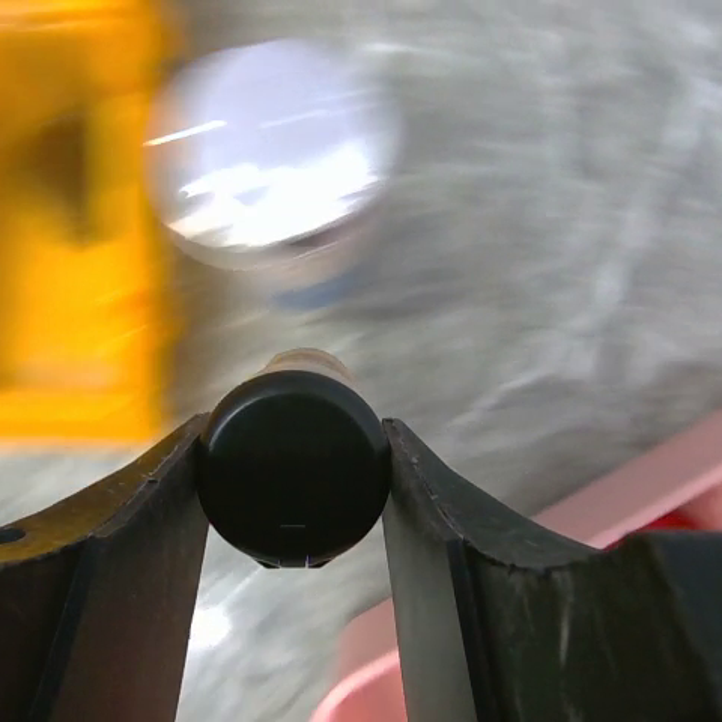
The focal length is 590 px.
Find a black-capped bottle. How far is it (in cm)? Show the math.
Position in the image: (294, 494)
Opposite edges: (234, 388), (353, 545)
Apparent size = sqrt((353 - 234)^2 + (545 - 388)^2) = 197 px
True size: about 4.1 cm
Depth = focal length * true size / apparent size = 590 * 4.1 / 197 = 12.3 cm
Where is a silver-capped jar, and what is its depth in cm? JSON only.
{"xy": [276, 151], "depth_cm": 15.6}
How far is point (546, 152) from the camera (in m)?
0.31
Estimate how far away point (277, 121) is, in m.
0.16
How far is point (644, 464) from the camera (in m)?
0.28
